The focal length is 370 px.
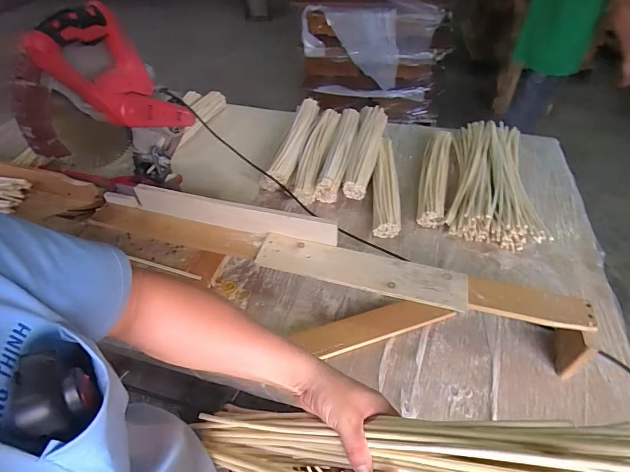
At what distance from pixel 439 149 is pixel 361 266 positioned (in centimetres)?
54.1

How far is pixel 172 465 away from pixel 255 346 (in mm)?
134

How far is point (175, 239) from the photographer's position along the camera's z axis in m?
0.710

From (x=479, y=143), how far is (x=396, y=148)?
0.241m

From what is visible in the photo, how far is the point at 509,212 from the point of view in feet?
2.703

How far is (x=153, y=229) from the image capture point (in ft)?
2.428

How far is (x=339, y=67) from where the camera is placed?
2.295m

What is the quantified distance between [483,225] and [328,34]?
5.720 ft

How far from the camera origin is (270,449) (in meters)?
0.443

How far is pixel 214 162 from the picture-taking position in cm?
110.9

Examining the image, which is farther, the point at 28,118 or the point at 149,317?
the point at 28,118

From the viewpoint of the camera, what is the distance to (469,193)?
911 millimetres

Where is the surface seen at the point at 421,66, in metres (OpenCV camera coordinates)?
(0.646, -1.032, 2.218)

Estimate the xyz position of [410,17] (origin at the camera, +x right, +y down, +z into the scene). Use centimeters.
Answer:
(51.4, -117.6, 196.2)

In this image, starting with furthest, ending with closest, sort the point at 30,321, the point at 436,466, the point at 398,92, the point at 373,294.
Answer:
the point at 398,92, the point at 373,294, the point at 436,466, the point at 30,321

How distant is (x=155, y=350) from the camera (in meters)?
0.404

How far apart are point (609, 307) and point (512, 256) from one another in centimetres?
19.3

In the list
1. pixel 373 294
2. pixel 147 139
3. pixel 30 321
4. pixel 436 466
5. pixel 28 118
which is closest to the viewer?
pixel 30 321

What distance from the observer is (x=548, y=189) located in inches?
39.11

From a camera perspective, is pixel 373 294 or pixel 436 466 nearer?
pixel 436 466

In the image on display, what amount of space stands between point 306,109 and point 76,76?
68.1cm

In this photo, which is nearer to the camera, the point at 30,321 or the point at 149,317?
the point at 30,321

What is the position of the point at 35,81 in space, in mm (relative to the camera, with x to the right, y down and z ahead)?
(-437, -241, 572)
